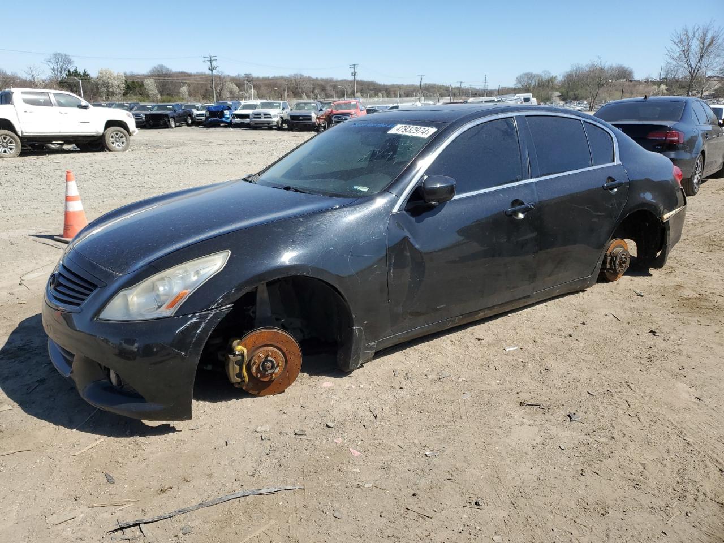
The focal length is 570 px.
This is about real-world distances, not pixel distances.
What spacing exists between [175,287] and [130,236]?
64 cm

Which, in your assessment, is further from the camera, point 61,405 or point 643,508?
point 61,405

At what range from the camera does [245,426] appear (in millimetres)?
3039

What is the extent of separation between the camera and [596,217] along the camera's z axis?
4453 millimetres

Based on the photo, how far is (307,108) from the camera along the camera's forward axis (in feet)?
109

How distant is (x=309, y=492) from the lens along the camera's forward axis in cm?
254

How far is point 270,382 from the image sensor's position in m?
3.26

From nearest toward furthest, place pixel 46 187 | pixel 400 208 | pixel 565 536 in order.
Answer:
1. pixel 565 536
2. pixel 400 208
3. pixel 46 187

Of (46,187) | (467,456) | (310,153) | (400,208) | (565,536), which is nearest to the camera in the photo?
(565,536)

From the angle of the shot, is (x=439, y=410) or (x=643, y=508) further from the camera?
(x=439, y=410)

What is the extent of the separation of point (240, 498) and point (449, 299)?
1823 millimetres

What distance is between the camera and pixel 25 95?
1600cm

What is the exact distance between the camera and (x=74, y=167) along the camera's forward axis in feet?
44.8

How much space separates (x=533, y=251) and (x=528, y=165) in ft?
2.04

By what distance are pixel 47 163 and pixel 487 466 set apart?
15.1 m

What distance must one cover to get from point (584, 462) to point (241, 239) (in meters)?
2.05

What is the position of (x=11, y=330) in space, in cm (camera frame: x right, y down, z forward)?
(-261, 44, 421)

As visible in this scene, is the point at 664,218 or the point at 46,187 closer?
the point at 664,218

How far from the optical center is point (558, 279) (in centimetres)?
441

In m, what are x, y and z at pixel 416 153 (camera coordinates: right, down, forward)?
(0.35, -0.75, 3.62)

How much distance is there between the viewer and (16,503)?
8.06 feet

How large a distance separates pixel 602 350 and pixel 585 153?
160 centimetres

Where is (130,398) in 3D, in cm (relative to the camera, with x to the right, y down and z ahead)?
(-115, 63, 282)
